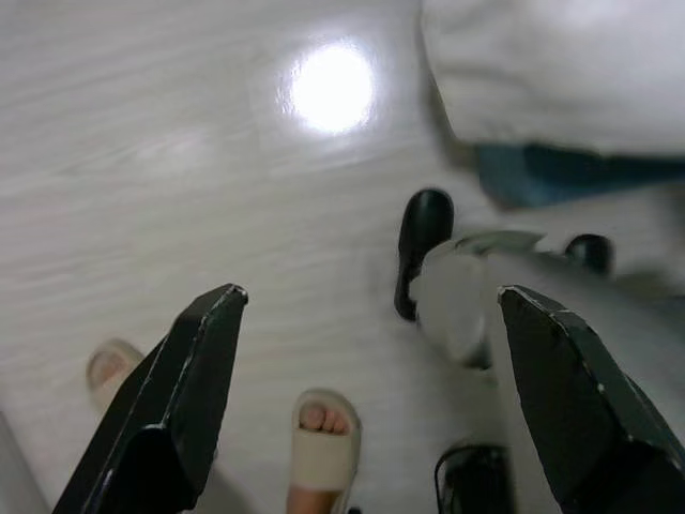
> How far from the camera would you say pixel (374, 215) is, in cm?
Somewhere near 61.3 centimeters.
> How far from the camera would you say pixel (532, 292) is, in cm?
Somewhere near 10.4 centimeters.
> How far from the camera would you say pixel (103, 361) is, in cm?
Somewhere near 65.4 centimeters.
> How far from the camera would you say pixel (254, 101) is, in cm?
Somewhere near 59.2 centimeters.
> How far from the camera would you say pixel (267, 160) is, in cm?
Somewhere near 60.6 centimeters.
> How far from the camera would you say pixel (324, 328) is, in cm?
Somewhere near 64.4 centimeters.
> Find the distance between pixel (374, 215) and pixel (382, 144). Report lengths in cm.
Around 9.9 centimeters.
